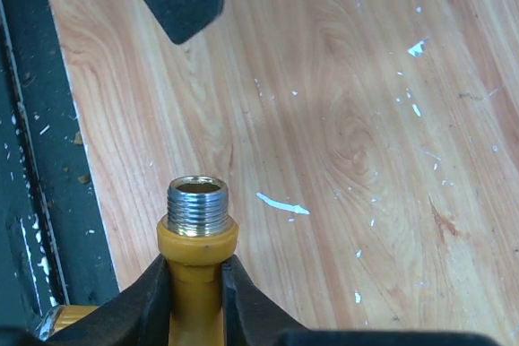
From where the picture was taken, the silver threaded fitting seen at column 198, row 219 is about 12 centimeters away.
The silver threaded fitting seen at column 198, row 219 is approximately 2 centimeters in width.
